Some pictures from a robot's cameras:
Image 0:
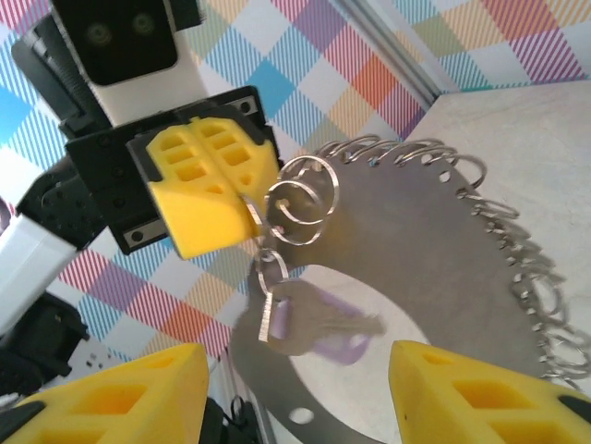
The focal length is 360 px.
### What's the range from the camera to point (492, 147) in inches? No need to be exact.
23

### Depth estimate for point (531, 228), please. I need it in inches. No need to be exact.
17

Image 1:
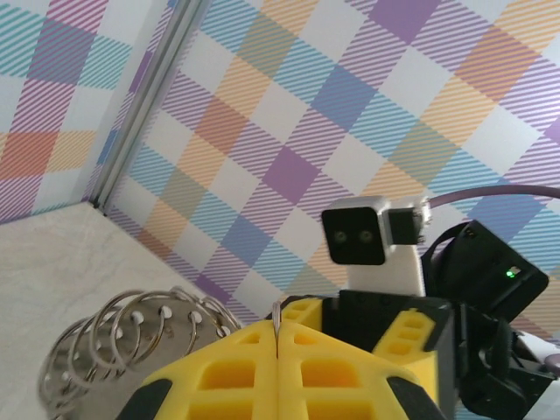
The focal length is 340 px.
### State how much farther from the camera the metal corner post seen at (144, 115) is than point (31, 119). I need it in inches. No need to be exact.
8

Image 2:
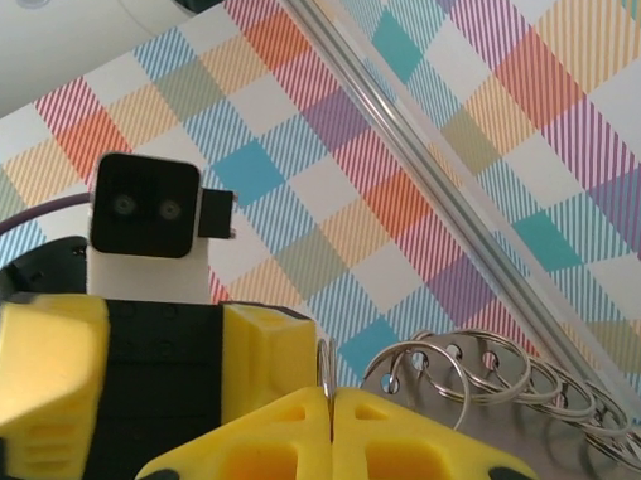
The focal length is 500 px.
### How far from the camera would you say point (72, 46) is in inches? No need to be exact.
83

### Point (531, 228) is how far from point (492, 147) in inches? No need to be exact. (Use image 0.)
7

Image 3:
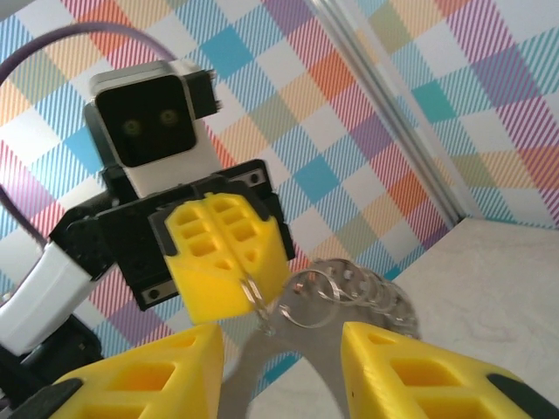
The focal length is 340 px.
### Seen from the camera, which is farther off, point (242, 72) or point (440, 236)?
point (440, 236)

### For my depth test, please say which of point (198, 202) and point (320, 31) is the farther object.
point (320, 31)

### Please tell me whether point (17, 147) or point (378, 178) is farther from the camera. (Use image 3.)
point (378, 178)

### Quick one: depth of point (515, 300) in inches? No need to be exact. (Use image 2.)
31

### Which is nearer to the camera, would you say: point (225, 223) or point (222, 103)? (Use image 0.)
point (225, 223)

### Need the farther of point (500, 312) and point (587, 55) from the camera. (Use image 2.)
point (500, 312)

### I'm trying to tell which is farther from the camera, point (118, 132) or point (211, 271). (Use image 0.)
point (211, 271)

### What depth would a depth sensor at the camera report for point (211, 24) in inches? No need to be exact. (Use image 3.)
29

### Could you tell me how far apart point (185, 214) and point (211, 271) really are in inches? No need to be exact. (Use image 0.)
28

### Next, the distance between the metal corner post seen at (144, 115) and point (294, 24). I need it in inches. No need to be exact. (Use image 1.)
14

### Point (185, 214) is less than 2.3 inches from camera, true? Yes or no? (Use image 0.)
No.

